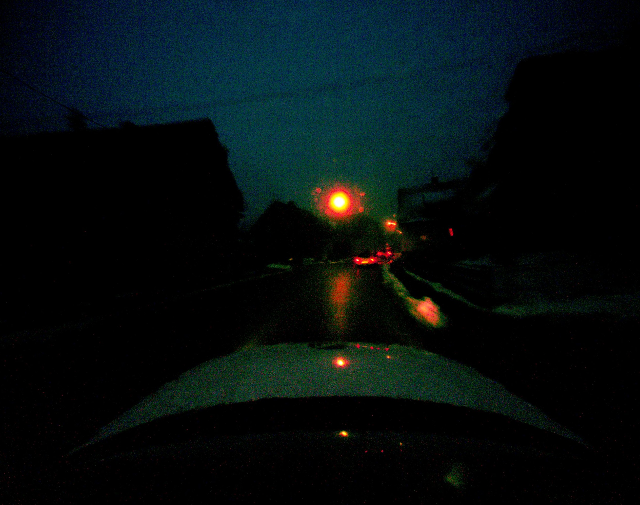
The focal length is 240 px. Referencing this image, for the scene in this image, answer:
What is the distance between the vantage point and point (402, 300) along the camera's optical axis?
6.77 meters

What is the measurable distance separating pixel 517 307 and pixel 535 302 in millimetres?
348

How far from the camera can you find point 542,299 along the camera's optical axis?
5003 millimetres

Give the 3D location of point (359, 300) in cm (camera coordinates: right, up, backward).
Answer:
(112, -153, -756)

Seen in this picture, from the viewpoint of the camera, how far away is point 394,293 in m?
7.94

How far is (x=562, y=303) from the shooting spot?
194 inches

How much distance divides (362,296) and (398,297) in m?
1.40

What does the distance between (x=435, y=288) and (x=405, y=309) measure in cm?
343

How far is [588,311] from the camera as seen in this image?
476 cm

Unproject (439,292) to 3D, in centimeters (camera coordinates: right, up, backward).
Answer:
(383, -135, -796)

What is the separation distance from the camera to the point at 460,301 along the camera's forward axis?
21.2 ft

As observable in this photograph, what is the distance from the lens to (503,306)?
5.14 metres

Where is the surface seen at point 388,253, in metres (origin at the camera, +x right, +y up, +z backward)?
(8.71, -0.28, -32.68)

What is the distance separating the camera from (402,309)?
6118 mm

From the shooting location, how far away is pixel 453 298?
22.8 feet

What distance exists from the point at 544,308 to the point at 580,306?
744 mm
